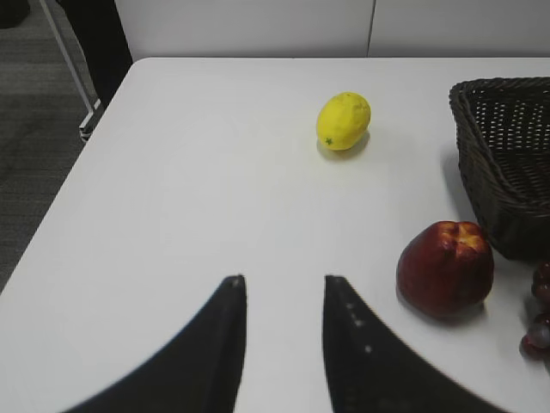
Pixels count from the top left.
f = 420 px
So how far away from us is the spot at pixel [131, 76] in this picture in cm? Digits only.

65.2

Answer this for the image: the spot at pixel [472, 276] closer to the camera than the spot at pixel [440, 21]? Write 1 for yes and 0 for no.

1

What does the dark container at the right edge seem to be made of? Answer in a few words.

Woven wicker or plastic

Are the camera and the spot at pixel [264, 110] less than 40 cm apart? Write 1 for yes and 0 for no.

0

The spot at pixel [140, 167]: how much farther than the red apple at [446, 268] in cm? Digits only.

19.2

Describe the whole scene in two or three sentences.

A white tabletop holds a yellow lemon near the back and a dark red, apple-like fruit closer to the front. At the right edge, a dark woven basket and some small dark red round fruits are partly cut off. Two black gripper fingers reach up from the bottom of the view.

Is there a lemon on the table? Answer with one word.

Yes

